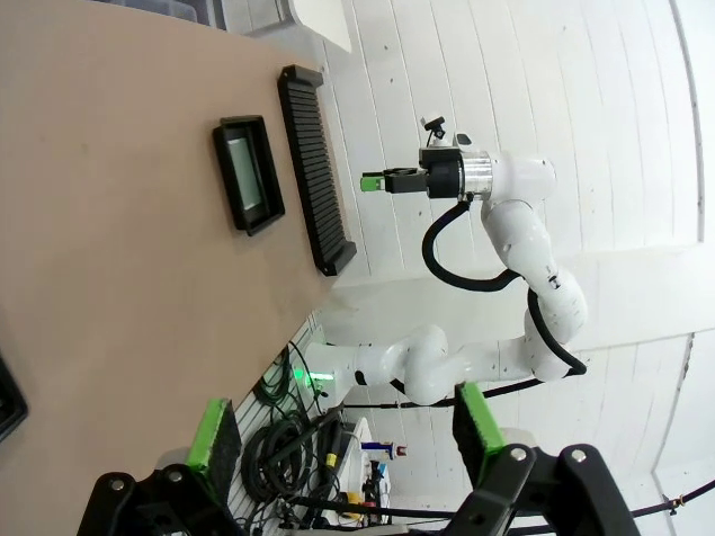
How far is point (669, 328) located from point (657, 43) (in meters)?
1.56

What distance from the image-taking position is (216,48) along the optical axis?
1.937 feet

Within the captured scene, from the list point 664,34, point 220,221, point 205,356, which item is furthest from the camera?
point 664,34

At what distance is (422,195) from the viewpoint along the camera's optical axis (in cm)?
201.5

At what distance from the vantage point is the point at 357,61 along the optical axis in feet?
6.24

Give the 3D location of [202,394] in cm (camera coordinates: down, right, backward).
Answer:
(17.1, -21.1, -50.8)

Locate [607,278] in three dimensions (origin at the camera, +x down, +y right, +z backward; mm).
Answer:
(52, 1298, -1845)

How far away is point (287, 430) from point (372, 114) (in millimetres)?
1576

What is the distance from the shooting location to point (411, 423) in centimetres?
244.3

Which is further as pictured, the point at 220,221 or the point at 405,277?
the point at 405,277

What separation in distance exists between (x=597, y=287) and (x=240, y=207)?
6.306ft

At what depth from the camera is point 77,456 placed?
0.30 metres

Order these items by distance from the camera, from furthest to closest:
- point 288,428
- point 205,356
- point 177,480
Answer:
point 288,428 → point 205,356 → point 177,480

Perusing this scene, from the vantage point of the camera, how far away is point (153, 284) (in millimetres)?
448

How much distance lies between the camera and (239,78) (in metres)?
0.66

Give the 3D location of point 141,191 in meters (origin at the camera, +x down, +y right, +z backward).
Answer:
(-0.091, -0.258, -0.435)

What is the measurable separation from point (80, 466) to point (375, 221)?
1.91 metres

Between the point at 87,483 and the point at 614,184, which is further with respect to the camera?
the point at 614,184

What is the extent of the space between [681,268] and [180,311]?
231.2 centimetres

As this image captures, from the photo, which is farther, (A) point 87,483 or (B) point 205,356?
(B) point 205,356

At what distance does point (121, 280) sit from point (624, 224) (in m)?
2.16

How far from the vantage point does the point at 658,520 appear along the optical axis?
1747 mm

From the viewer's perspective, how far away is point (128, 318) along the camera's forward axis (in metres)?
0.40
